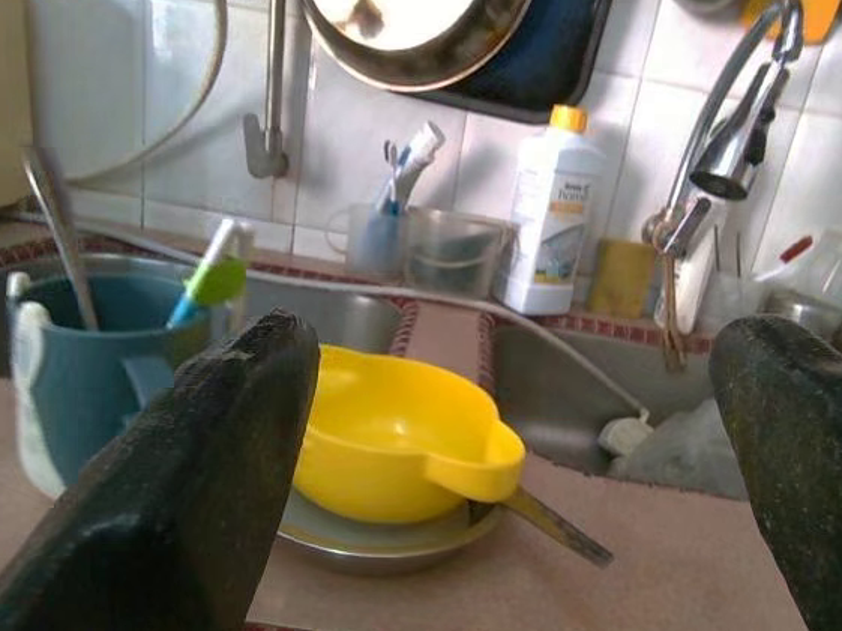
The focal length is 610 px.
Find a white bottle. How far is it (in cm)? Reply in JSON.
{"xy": [560, 166], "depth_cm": 62.9}
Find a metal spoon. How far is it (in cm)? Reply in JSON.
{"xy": [44, 176], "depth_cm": 29.2}
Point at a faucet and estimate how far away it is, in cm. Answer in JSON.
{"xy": [724, 153], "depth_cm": 50.2}
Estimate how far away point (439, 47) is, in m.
0.620
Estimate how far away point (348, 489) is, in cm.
25.9
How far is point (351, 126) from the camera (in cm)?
72.2
